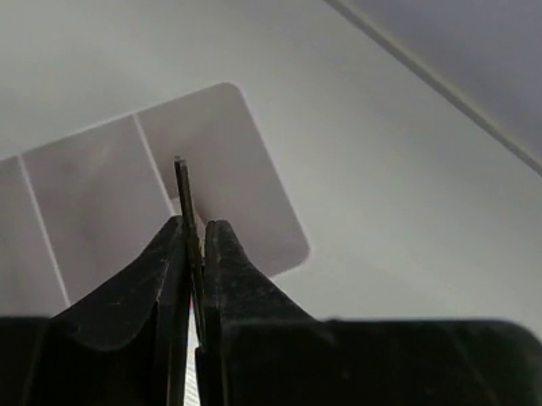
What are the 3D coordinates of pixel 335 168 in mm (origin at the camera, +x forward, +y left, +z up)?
(459, -54, 30)

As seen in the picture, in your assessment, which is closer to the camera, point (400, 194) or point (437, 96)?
point (400, 194)

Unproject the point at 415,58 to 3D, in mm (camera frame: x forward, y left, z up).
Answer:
(606, -163, 164)

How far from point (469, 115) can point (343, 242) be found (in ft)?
0.961

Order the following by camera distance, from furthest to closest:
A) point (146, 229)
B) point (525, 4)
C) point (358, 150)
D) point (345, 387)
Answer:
point (525, 4) → point (358, 150) → point (146, 229) → point (345, 387)

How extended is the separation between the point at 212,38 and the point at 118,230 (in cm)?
22.1

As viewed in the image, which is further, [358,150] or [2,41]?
[358,150]

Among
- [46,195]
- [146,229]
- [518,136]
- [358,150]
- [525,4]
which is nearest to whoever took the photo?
[146,229]

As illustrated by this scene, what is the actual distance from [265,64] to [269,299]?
1.298ft

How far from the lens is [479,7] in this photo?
0.544m

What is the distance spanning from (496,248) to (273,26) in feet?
0.986

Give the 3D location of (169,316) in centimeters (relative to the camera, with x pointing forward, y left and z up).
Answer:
(8.6, 1.7, -1.8)

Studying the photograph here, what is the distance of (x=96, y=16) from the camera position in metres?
0.385

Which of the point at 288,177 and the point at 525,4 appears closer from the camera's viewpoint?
the point at 288,177

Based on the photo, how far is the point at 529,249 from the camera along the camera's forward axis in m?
0.559

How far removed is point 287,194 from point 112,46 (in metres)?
0.221

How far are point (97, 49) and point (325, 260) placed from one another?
23.4cm

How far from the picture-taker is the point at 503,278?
20.52 inches

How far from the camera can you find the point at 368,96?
0.518 meters

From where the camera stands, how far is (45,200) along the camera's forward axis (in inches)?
11.93

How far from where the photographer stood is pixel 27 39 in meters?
0.348

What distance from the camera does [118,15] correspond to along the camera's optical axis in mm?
397

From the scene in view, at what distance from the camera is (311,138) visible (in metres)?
0.456
